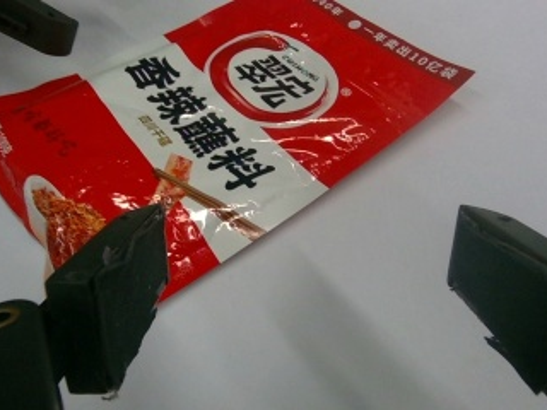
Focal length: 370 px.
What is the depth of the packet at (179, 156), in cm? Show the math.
True size ≈ 22.2 cm
Opposite edges: (19, 216), (441, 59)
Size in pixels = √((441 − 19)² + (216 − 59)²) = 450 px
Distance = focal length × true size ÷ size in pixels = 370 × 22.2 ÷ 450 = 18.3 cm
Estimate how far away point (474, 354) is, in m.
0.136
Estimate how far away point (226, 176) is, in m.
0.167
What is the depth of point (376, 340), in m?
0.139
